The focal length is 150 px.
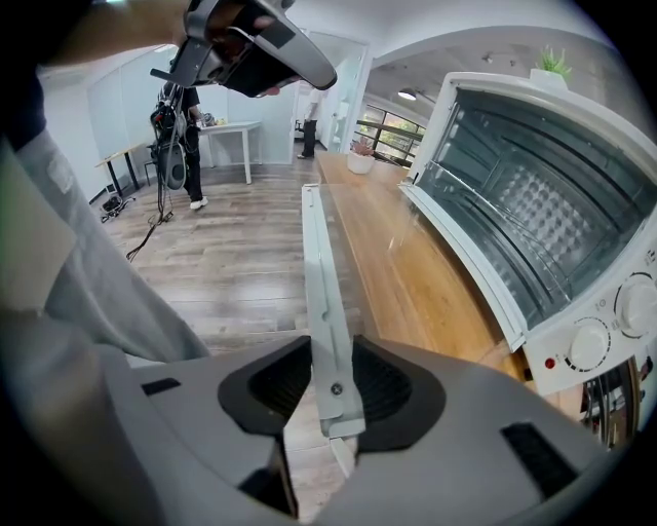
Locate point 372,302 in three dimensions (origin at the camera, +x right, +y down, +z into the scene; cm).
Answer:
(3.5, 3.7, 13.5)

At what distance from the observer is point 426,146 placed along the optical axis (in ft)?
0.760

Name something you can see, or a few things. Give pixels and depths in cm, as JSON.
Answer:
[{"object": "door handle", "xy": [317, 266], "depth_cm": 15.3}]

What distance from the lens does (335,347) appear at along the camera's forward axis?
11.5 cm

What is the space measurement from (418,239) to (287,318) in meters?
0.815

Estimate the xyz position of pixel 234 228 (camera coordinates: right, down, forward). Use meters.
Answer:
(-0.847, -0.285, 1.186)

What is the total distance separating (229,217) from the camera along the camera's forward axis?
4.155 feet

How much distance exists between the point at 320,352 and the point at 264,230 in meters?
1.305

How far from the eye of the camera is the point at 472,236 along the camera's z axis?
19.2 cm

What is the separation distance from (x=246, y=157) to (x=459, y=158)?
7.206 feet

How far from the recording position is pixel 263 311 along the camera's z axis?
82.6cm

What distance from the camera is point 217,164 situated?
1.995m

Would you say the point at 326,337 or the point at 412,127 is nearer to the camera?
the point at 326,337

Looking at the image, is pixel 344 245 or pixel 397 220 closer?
pixel 344 245

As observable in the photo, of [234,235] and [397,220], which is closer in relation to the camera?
[397,220]

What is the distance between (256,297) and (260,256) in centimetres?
32.4

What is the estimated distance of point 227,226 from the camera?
118.8 centimetres

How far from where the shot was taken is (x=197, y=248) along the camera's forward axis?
3.227 feet
